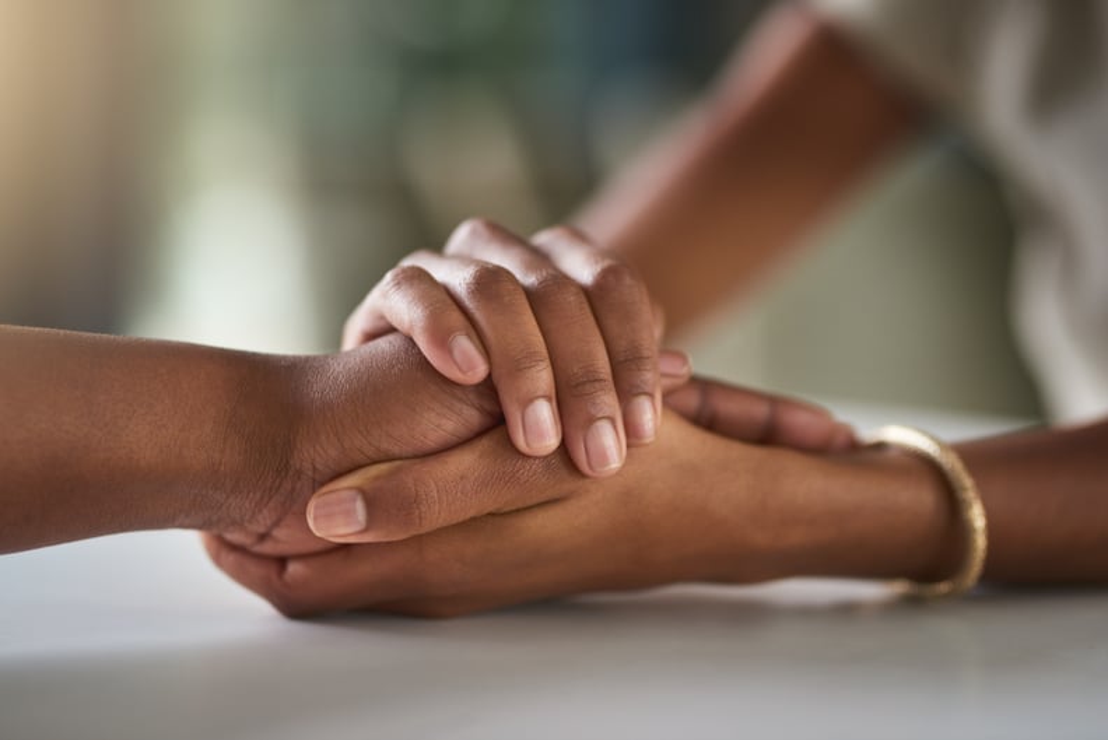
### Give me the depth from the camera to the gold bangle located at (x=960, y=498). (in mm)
660 mm

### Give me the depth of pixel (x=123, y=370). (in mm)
579 mm

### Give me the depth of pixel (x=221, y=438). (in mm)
587 mm

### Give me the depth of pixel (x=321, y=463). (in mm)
595 mm

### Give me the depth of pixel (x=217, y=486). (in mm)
587 mm

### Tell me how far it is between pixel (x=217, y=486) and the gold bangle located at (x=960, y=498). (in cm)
25.8 cm

